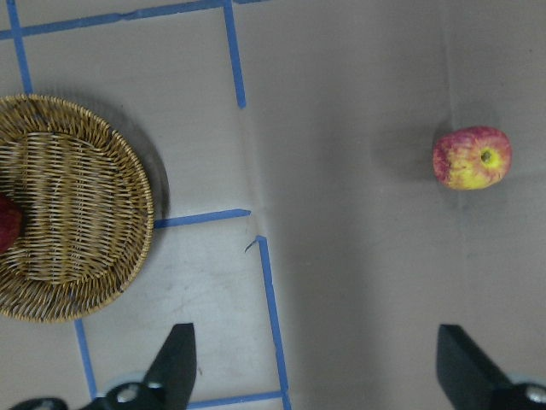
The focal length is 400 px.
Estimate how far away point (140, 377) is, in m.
0.487
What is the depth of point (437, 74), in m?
0.441
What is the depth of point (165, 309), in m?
0.476
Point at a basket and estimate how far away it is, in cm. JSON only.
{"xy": [77, 179], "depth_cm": 44.7}
